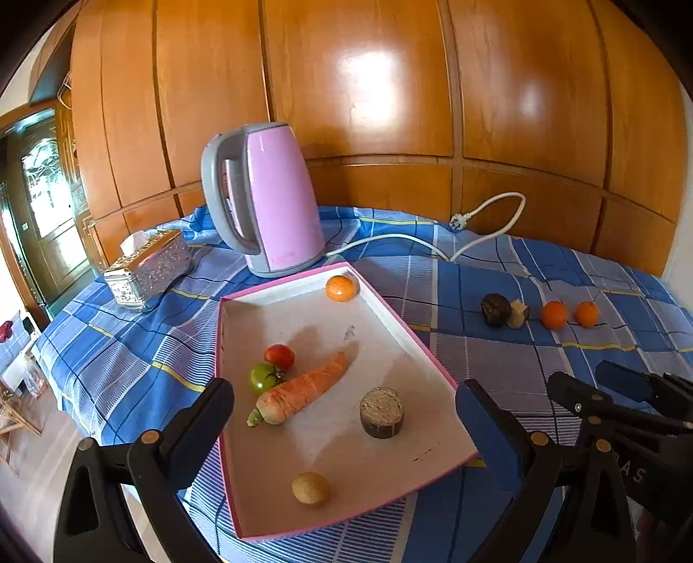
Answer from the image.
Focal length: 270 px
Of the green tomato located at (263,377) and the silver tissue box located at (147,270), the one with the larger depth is the silver tissue box.
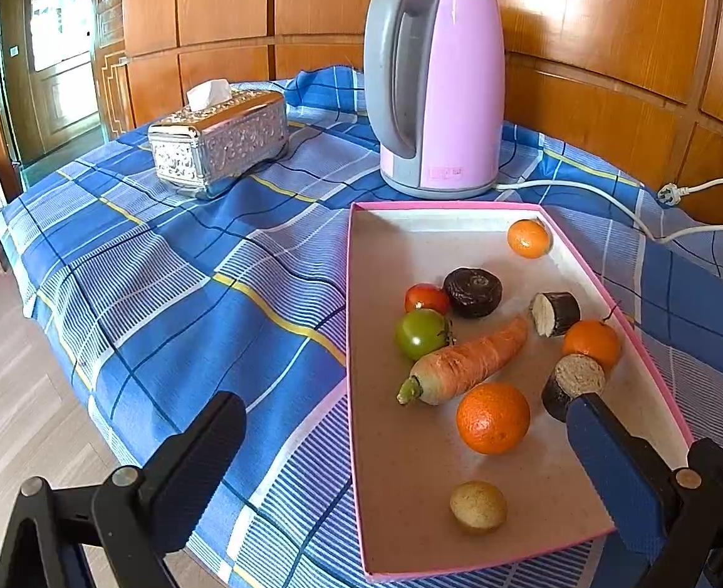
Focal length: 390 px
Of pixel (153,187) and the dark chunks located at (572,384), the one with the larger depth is pixel (153,187).
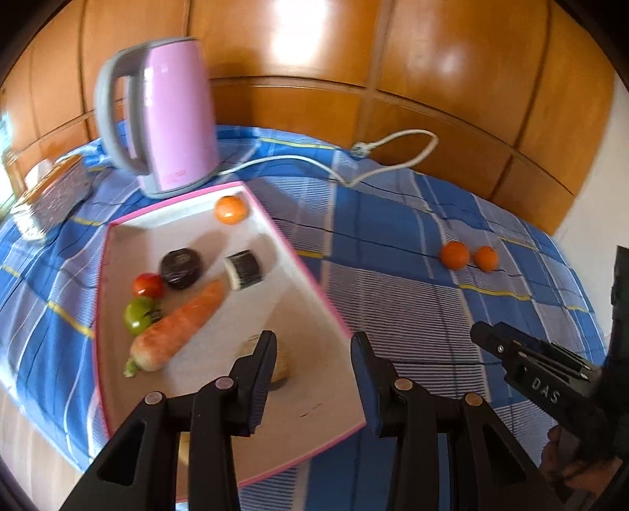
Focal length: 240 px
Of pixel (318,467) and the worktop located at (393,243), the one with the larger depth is the worktop located at (393,243).
